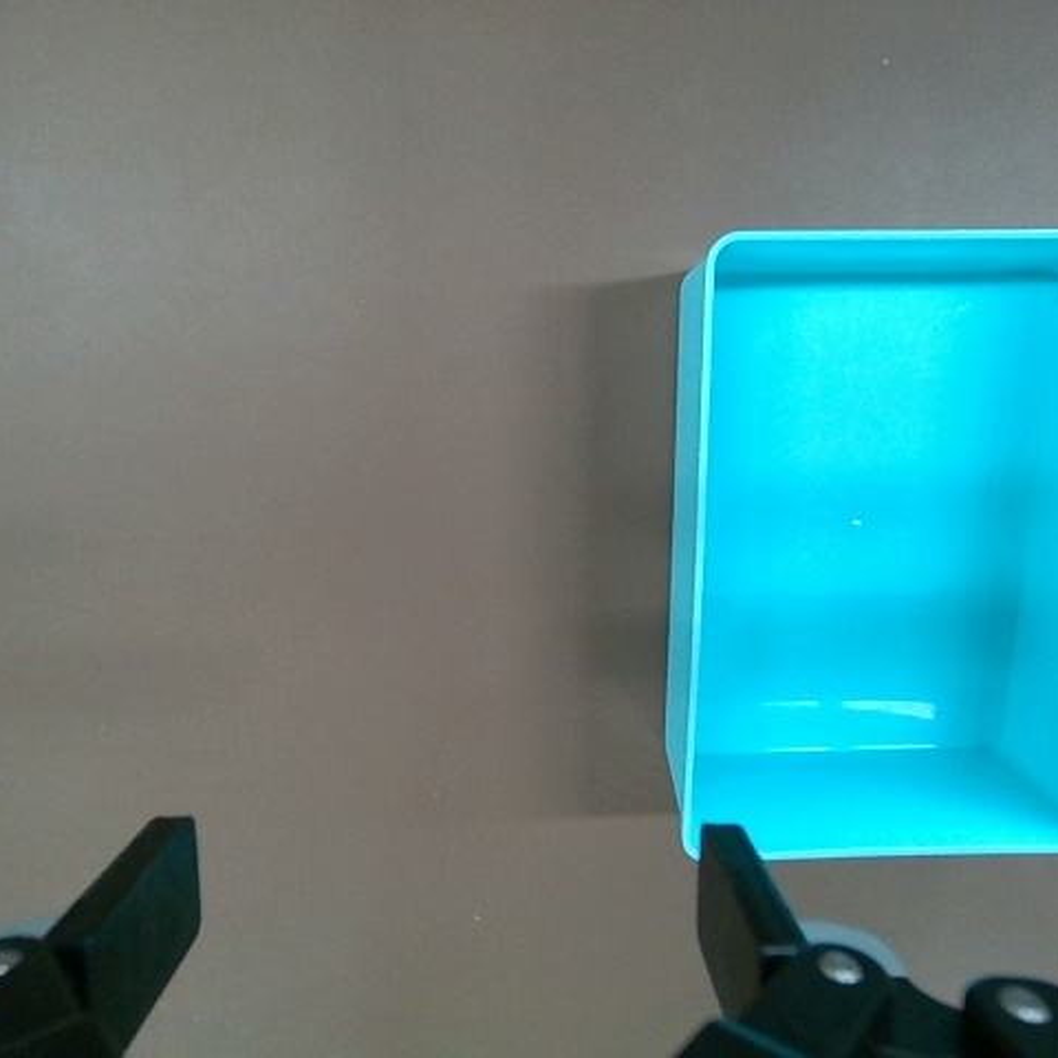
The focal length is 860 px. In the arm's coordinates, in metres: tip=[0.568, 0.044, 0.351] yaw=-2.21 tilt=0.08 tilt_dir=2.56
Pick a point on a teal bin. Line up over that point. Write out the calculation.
Teal bin: pixel (940, 424)
Going straight down, the gripper lands at: (485, 513)
Error right in the image ≈ 0.271 m
Error up in the image ≈ 0.049 m
Image right, in the arm's axes = (cos(yaw), sin(yaw)) = (cos(-2.21), sin(-2.21)) = (-0.597, -0.803)
Image up, in the arm's axes = (-sin(yaw), cos(yaw)) = (0.803, -0.597)
Move = error right × image right + error up × image up = 0.271 × (-0.597, -0.803) + 0.049 × (0.803, -0.597) = (-0.122, -0.247) m
New position = tip + move = (0.568, 0.044) + (-0.122, -0.247) = (0.446, -0.203) m
Distance to move = √((-0.122)² + (-0.247)²) = 0.275 m
Already lined up (within 0.02 m)? 0.275 ≥ 0.02, so no
